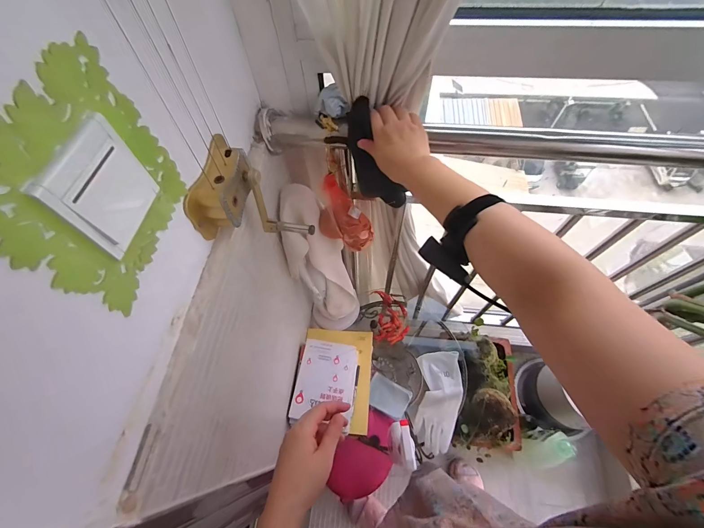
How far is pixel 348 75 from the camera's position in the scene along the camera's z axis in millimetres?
474

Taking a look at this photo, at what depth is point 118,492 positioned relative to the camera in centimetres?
29.6

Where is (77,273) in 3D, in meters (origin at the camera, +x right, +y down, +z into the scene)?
(-0.210, 0.007, 0.237)

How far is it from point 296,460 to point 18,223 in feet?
1.12

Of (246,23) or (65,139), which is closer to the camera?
(65,139)

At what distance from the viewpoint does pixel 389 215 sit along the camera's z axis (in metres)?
0.77

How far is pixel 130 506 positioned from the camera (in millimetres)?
295

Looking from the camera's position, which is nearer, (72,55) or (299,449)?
(72,55)

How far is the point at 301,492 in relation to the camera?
1.147ft

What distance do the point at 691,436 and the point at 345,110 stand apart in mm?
541

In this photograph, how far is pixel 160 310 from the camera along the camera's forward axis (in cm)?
42.9

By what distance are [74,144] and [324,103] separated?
37.9 cm

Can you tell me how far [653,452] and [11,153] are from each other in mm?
436

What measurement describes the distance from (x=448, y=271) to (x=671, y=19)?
17.75 inches

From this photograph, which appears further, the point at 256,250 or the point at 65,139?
the point at 256,250

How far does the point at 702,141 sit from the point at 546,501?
1.43 meters

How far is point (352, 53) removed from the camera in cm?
44.4

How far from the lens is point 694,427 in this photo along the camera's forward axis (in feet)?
0.59

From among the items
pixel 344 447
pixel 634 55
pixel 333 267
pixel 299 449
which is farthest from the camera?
pixel 344 447

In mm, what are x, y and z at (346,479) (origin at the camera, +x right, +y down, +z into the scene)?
(-19, 717, 1032)

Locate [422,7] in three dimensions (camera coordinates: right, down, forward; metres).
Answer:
(0.089, -0.325, 0.393)

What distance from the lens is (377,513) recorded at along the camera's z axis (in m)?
1.18

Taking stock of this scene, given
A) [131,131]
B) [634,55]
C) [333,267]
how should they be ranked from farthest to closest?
[333,267]
[634,55]
[131,131]
